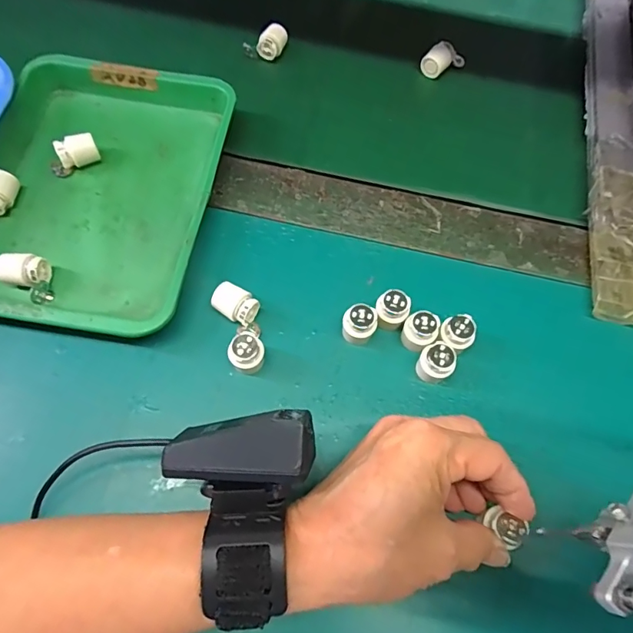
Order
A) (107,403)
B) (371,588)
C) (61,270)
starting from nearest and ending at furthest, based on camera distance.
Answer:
(371,588)
(107,403)
(61,270)

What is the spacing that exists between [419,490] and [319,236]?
19.9 centimetres

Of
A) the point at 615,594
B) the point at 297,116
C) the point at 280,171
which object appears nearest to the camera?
the point at 615,594

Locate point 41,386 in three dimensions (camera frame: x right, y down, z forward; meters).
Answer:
(-0.171, 0.044, 0.291)

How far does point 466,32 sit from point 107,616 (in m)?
0.56

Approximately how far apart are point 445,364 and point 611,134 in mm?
255

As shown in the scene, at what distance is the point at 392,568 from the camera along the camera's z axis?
7.71 inches

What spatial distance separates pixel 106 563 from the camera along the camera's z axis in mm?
195

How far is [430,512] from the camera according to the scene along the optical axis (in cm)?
20.5

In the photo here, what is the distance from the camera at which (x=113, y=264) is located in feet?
1.06

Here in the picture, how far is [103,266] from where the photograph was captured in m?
0.32

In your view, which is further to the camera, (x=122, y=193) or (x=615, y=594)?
(x=122, y=193)

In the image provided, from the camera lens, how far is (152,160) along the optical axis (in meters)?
0.36

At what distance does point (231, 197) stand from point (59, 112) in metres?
0.16

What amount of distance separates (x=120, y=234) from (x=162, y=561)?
0.22 meters

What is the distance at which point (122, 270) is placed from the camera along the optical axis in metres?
0.32

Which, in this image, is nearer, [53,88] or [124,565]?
[124,565]

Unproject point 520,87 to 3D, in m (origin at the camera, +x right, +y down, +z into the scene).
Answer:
(0.191, -0.215, 0.440)

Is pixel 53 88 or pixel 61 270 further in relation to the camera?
pixel 53 88

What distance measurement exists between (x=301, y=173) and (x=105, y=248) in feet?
0.51

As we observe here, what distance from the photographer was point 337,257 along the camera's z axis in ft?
1.11

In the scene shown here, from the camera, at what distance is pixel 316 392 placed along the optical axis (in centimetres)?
29.7

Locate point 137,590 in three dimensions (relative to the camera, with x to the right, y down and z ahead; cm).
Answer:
(-7.2, 11.1, 19.0)
